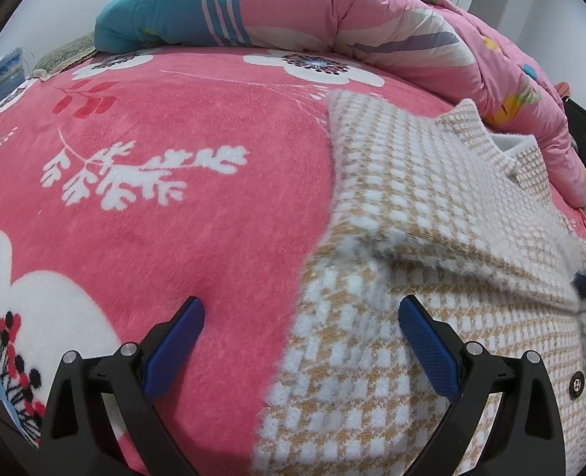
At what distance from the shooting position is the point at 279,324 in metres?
0.099

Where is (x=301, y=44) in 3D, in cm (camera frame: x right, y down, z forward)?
(1.4, -42.3, 40.9)

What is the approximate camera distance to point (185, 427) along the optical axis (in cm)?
6.7

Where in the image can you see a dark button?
(576, 384)

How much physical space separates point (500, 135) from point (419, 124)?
0.224 m

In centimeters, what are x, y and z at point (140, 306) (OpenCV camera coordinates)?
(-6.9, 3.1, 9.0)

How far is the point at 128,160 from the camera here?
0.456ft

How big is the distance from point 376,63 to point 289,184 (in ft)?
1.651

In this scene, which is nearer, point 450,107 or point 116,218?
point 116,218

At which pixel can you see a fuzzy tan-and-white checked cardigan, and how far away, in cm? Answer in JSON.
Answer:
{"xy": [399, 376], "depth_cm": 8.6}

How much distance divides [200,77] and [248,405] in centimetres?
34.8

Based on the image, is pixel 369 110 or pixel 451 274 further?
pixel 369 110

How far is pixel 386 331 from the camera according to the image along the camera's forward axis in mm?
98

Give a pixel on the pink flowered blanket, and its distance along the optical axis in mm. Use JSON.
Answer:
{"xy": [205, 225], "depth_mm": 121}

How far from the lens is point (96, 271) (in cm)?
9.2

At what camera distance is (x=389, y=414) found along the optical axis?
0.075 m

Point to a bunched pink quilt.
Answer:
[379,16]

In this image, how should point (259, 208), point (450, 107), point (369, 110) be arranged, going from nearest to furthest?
point (259, 208)
point (369, 110)
point (450, 107)

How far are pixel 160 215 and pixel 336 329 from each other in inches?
4.15

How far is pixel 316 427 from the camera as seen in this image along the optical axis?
0.068 m

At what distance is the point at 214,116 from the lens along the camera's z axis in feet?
0.593
